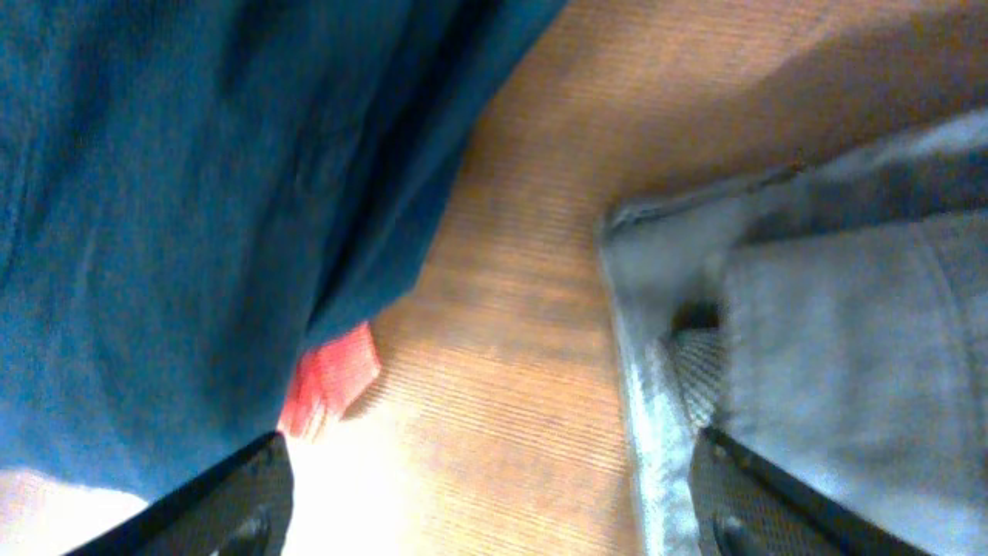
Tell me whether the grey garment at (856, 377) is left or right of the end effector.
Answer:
right
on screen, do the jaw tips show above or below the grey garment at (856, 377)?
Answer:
below
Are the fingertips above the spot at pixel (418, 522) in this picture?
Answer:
yes
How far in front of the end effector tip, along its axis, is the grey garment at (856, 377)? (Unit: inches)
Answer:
0.8 inches
